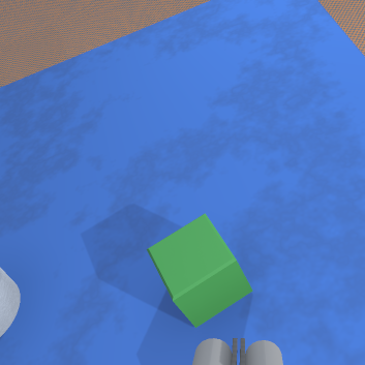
Prompt: how far do I still have to push forward to be even with the cube near 198,271
A rough figure will do.
Response: 12 cm.

Prompt: Does the cube near 198,271 appear on the left or right relative to the tool tip?
Response: Left.

